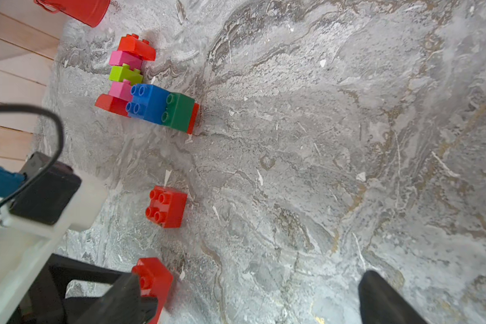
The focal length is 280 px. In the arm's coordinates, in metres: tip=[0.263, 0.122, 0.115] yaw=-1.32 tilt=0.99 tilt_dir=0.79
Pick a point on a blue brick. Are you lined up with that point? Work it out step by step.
Blue brick: pixel (146, 106)
Spot straight below the gripper: (358, 263)
Offset right in the picture ≈ -0.161 m
Offset up in the picture ≈ 0.121 m
Picture right, in the arm's axes = (cos(yaw), sin(yaw)) = (cos(-1.32), sin(-1.32)) = (0.248, -0.969)
Picture up, in the arm's axes = (-sin(yaw), cos(yaw)) = (0.969, 0.248)
Move = offset right × picture right + offset up × picture up = -0.161 × (0.248, -0.969) + 0.121 × (0.969, 0.248) = (0.077, 0.186) m
Target = tip + move = (0.263, 0.122) + (0.077, 0.186) = (0.340, 0.308) m
Distance to move = √(0.077² + 0.186²) = 0.201 m
Lined up (within 0.02 m)? 0.201 ≥ 0.02, so no
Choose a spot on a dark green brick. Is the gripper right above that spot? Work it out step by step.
Dark green brick: pixel (177, 115)
Spot straight below the gripper: (358, 263)
Offset right in the picture ≈ -0.145 m
Offset up in the picture ≈ 0.116 m
Picture right, in the arm's axes = (cos(yaw), sin(yaw)) = (cos(-1.32), sin(-1.32)) = (0.248, -0.969)
Picture up, in the arm's axes = (-sin(yaw), cos(yaw)) = (0.969, 0.248)
Move = offset right × picture right + offset up × picture up = -0.145 × (0.248, -0.969) + 0.116 × (0.969, 0.248) = (0.076, 0.169) m
Target = tip + move = (0.263, 0.122) + (0.076, 0.169) = (0.339, 0.291) m
Distance to move = √(0.076² + 0.169²) = 0.185 m
Lined up (within 0.02 m)? 0.185 ≥ 0.02, so no
